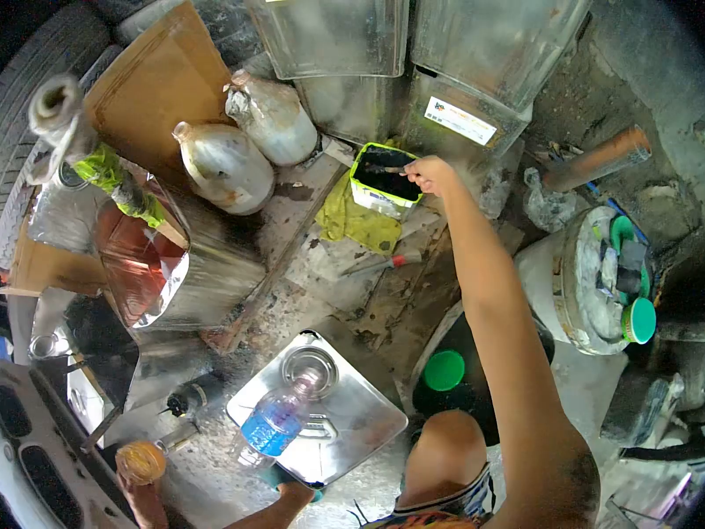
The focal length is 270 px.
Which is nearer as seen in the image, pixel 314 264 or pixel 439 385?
pixel 439 385

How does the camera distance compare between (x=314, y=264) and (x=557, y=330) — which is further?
(x=314, y=264)

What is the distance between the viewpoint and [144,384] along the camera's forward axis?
1.523 feet

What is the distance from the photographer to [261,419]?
0.312 meters

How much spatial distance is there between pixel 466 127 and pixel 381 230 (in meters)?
0.345

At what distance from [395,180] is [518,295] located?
0.506 m

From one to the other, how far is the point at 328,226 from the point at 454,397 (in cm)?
52.7

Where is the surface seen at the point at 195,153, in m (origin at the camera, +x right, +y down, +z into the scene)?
(-0.308, -0.222, 0.436)

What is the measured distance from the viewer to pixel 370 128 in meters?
0.615

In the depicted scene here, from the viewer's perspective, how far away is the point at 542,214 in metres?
0.702

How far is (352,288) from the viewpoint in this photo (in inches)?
27.18

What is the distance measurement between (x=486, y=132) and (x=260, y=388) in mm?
628

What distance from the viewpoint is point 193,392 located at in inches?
20.93

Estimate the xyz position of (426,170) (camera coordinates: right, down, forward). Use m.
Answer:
(0.134, -0.171, 0.457)

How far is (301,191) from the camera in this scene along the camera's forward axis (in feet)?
2.234

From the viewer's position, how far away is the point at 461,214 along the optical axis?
14.03 inches

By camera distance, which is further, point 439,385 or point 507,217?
point 507,217

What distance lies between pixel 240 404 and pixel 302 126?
24.15 inches

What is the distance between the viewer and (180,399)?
494mm

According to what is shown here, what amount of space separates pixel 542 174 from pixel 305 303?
86.6cm

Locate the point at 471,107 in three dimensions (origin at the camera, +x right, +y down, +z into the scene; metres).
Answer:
(0.219, -0.288, 0.399)
